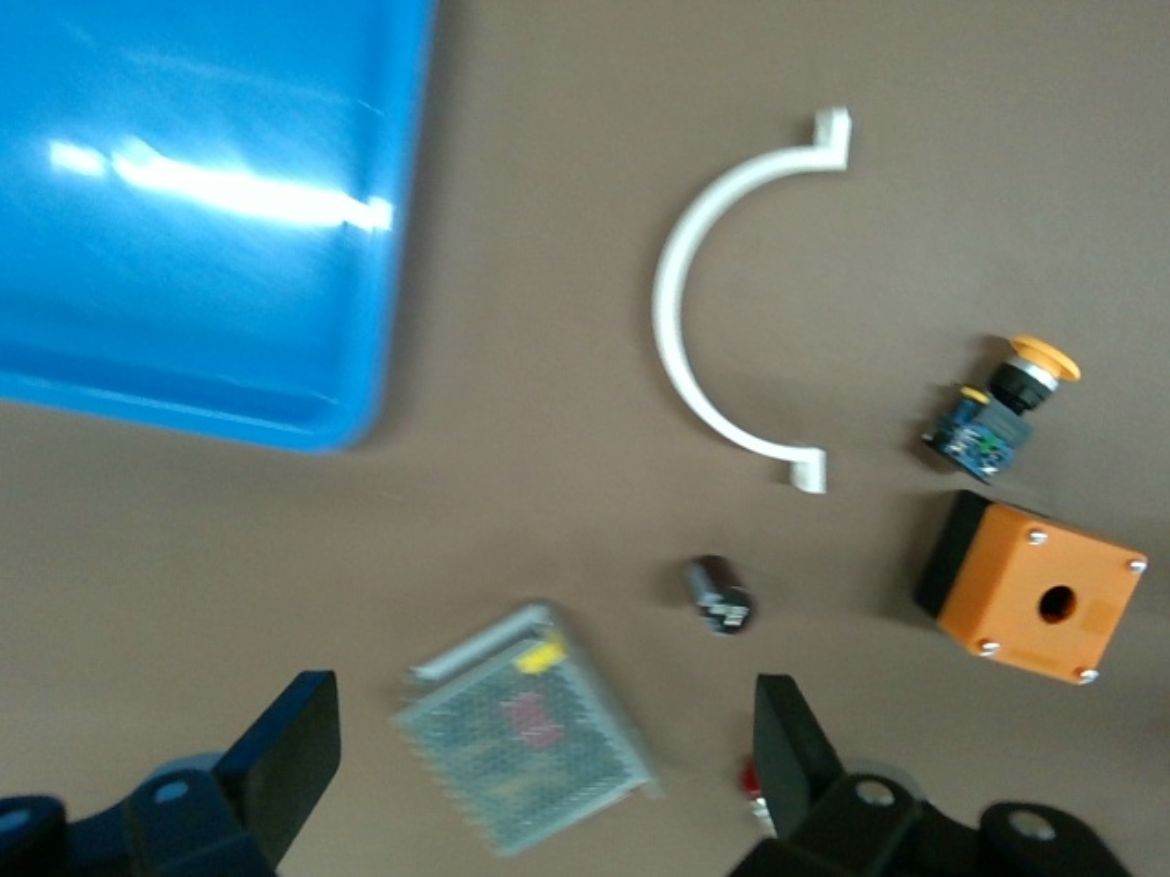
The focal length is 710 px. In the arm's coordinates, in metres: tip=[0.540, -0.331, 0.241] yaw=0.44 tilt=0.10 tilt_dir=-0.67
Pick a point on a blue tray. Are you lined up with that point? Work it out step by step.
Blue tray: at (209, 154)
Going straight down, the gripper lands at: (554, 481)
Offset right in the image ≈ -0.172 m
Offset up in the image ≈ 0.178 m
Image right, in the arm's axes = (cos(yaw), sin(yaw)) = (cos(0.44), sin(0.44)) = (0.905, 0.426)
Image up, in the arm's axes = (-sin(yaw), cos(yaw)) = (-0.426, 0.905)
Move = offset right × image right + offset up × image up = -0.172 × (0.905, 0.426) + 0.178 × (-0.426, 0.905) = (-0.231, 0.088) m
New position = tip + move = (0.540, -0.331) + (-0.231, 0.088) = (0.309, -0.243) m
Length of the move = √((-0.231)² + 0.088²) = 0.247 m
Lined up (within 0.02 m)? 0.247 ≥ 0.02, so no
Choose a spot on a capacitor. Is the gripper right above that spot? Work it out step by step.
Capacitor: at (721, 598)
Going straight down, the gripper lands at: (554, 481)
Offset right in the image ≈ 0.086 m
Offset up in the image ≈ -0.056 m
Image right, in the arm's axes = (cos(yaw), sin(yaw)) = (cos(0.44), sin(0.44)) = (0.905, 0.426)
Image up, in the arm's axes = (-sin(yaw), cos(yaw)) = (-0.426, 0.905)
Move = offset right × image right + offset up × image up = 0.086 × (0.905, 0.426) + (-0.056) × (-0.426, 0.905) = (0.102, -0.014) m
New position = tip + move = (0.540, -0.331) + (0.102, -0.014) = (0.642, -0.345) m
Length of the move = √(0.102² + (-0.014)²) = 0.103 m
Lined up (within 0.02 m)? 0.103 ≥ 0.02, so no
